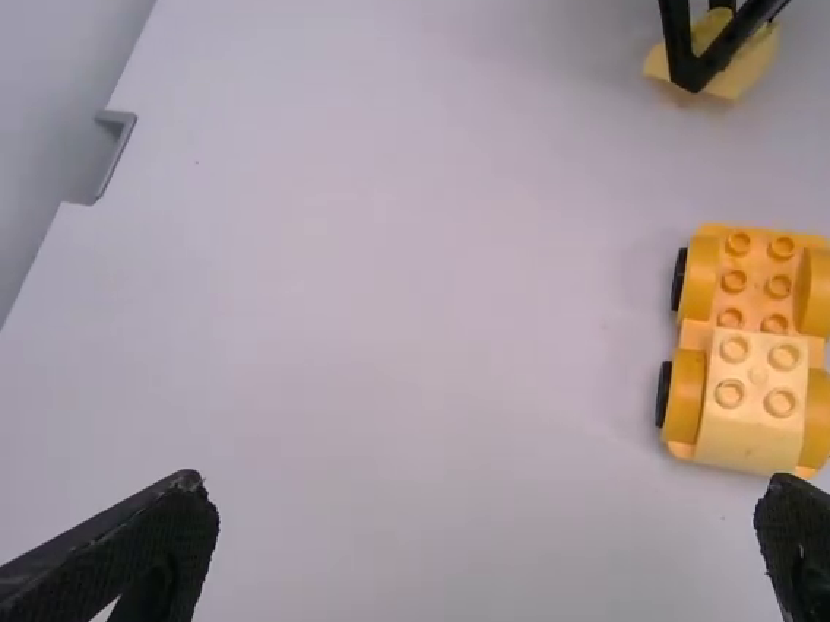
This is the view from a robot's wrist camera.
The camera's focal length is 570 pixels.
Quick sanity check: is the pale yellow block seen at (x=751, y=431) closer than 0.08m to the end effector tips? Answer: nope
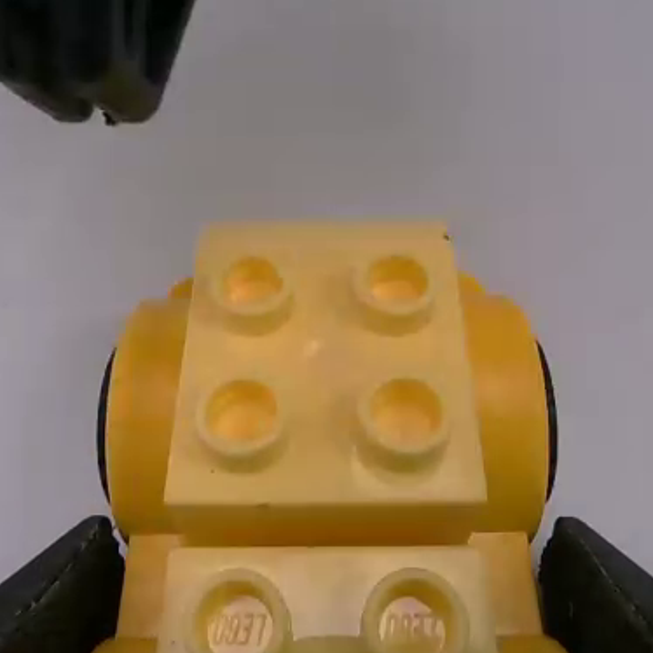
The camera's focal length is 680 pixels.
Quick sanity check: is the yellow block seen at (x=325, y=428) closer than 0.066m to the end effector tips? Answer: yep
